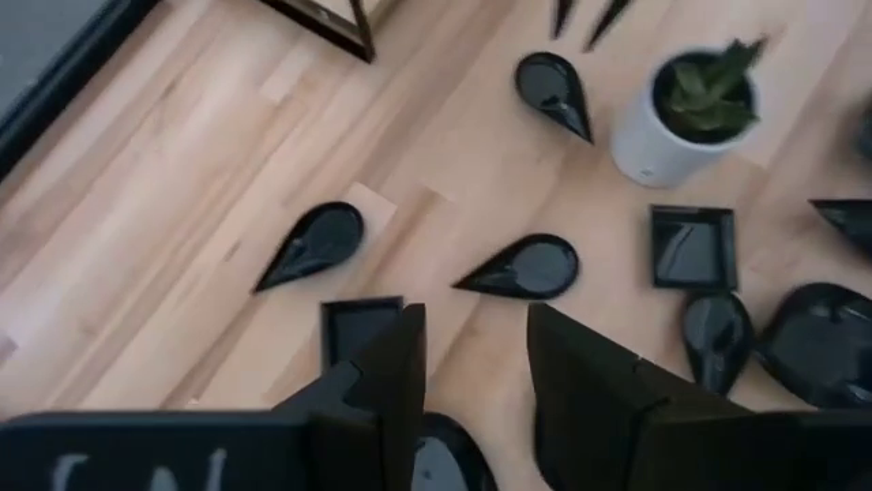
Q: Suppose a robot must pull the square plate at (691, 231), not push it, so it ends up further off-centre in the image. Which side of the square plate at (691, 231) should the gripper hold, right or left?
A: right
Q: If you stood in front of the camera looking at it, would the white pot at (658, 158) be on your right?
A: no
